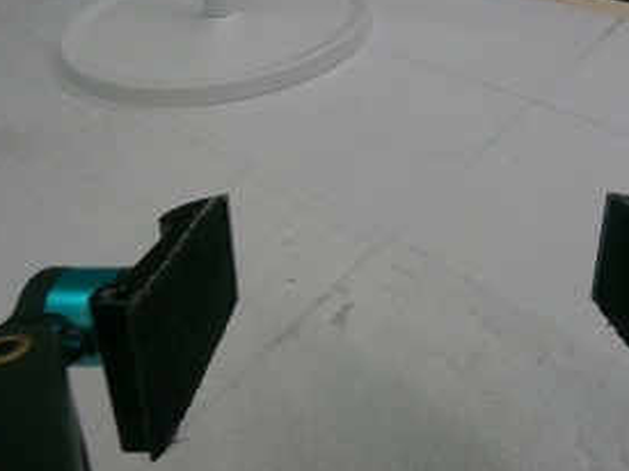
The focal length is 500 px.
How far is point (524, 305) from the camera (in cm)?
16.9
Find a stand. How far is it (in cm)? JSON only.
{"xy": [218, 28], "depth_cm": 32.3}
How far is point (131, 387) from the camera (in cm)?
6.7
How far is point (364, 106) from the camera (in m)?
0.267
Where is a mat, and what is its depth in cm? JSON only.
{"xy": [417, 366], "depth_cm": 15.4}
